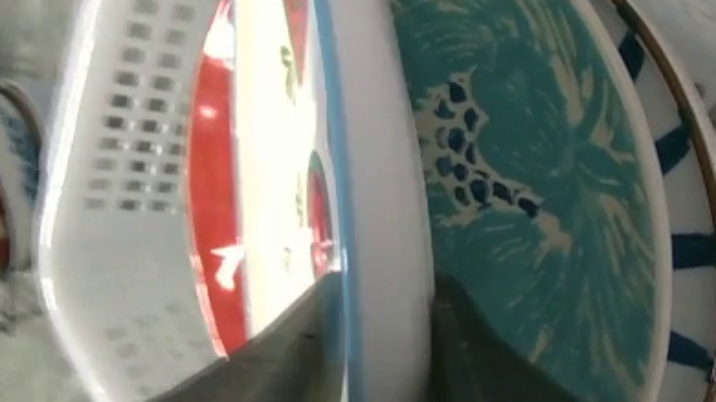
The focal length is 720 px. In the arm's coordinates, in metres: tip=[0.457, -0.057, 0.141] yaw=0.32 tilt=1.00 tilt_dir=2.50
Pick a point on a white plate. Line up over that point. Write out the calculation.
White plate: at (355, 133)
Spot straight below the gripper: (528, 256)
Error right in the picture ≈ 0.015 m (measured in the arm's xy plane; from this camera angle, the point appears left of the landing spot)
Error up in the picture ≈ 0.033 m
Picture right, in the arm's axes = (cos(yaw), sin(yaw)) = (cos(0.32), sin(0.32)) = (0.949, 0.315)
Picture up, in the arm's axes = (-sin(yaw), cos(yaw)) = (-0.315, 0.949)
Move = error right × picture right + error up × picture up = 0.015 × (0.949, 0.315) + 0.033 × (-0.315, 0.949) = (0.004, 0.036) m
Target = tip + move = (0.457, -0.057) + (0.004, 0.036) = (0.461, -0.021) m
Length of the move = √(0.004² + 0.036²) = 0.036 m
Lined up before the move (within 0.02 m)? 0.036 ≥ 0.02, so no
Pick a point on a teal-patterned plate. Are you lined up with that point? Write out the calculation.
Teal-patterned plate: at (542, 178)
Spot straight below the gripper: (528, 256)
Error right in the picture ≈ 0.005 m
Error up in the picture ≈ 0.021 m
Picture right, in the arm's axes = (cos(yaw), sin(yaw)) = (cos(0.32), sin(0.32)) = (0.949, 0.315)
Picture up, in the arm's axes = (-sin(yaw), cos(yaw)) = (-0.315, 0.949)
Move = error right × picture right + error up × picture up = 0.005 × (0.949, 0.315) + 0.021 × (-0.315, 0.949) = (-0.002, 0.022) m
Target = tip + move = (0.457, -0.057) + (-0.002, 0.022) = (0.455, -0.035) m
Length of the move = √((-0.002)² + 0.022²) = 0.022 m
Lined up (within 0.02 m)? 0.022 ≥ 0.02, so no
